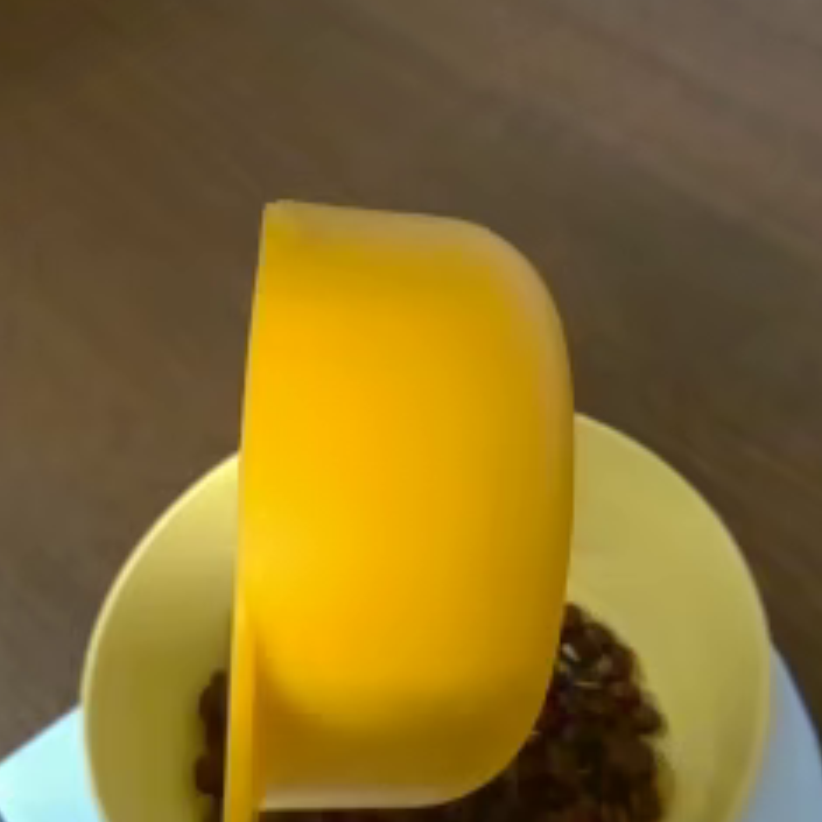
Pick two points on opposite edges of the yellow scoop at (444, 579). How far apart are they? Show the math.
Actual size ≈ 3.3 cm
Edge pixels: (238, 570), (566, 585)
Size in pixels = √((566 - 238)² + (585 - 570)²) = 328 px
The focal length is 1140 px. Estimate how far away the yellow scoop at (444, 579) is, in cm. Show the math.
Distance from the camera = focal length × actual size / size in pixels = 1140 × 3.3 / 328 = 11.5 cm
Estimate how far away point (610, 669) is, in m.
0.227
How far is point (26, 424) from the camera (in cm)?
37.6
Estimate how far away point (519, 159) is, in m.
0.388
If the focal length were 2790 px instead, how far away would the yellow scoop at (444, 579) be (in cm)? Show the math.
Distance from the camera = focal length × actual size / size in pixels = 2790 × 3.3 / 328 = 28.1 cm
